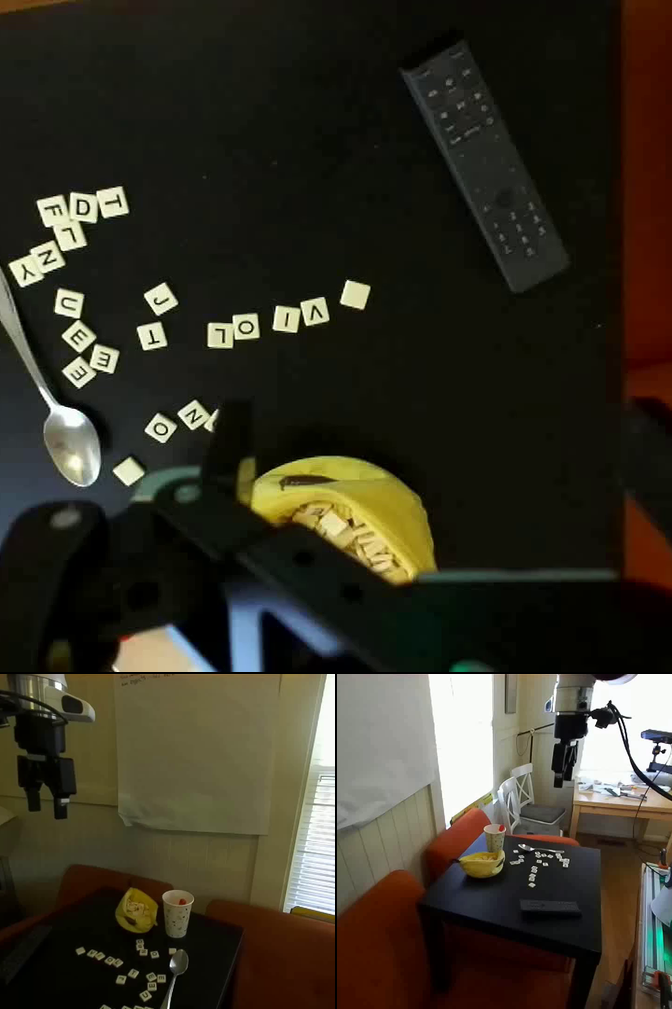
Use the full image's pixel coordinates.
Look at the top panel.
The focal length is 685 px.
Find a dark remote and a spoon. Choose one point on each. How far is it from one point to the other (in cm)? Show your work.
Dark remote: at (489, 167), depth ≈ 46.3 cm
Spoon: at (72, 443), depth ≈ 53.0 cm
Gap in the image plane ≈ 36.3 cm
Depth gap = 53.0 − 46.3 = 6.7 cm
Distance = √(gap in the image plane² + depth gap²) = √(36.3² + 6.7²) = 36.9 cm
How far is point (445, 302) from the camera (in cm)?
51.3
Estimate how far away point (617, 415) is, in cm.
55.0
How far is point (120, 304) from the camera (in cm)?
50.5
